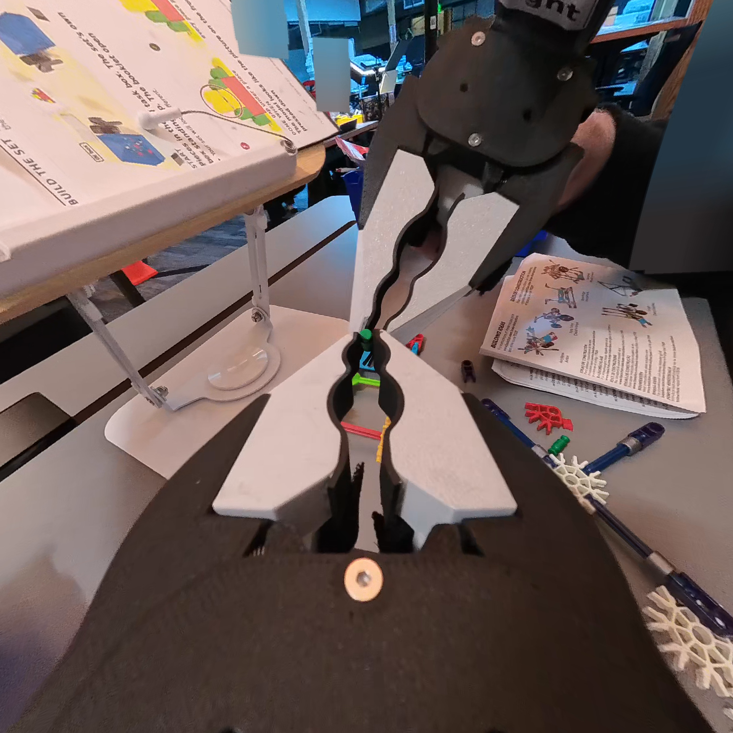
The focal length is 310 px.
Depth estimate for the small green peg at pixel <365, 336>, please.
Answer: 13.5 centimetres.
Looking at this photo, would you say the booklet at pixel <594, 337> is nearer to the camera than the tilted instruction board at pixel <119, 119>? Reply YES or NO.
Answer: NO.
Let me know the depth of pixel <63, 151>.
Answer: 17.0 centimetres.
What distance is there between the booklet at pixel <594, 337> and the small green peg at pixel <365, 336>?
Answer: 22.8 centimetres.
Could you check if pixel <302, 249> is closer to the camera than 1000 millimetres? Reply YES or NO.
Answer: YES.
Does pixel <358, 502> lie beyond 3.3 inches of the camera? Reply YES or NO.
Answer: YES.
